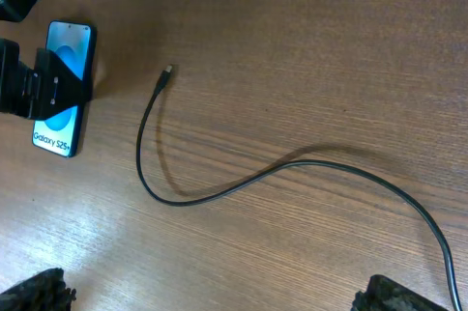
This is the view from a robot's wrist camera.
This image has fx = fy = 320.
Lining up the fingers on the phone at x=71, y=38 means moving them 177 mm left and 63 mm up.
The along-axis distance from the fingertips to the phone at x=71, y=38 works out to 332 mm.
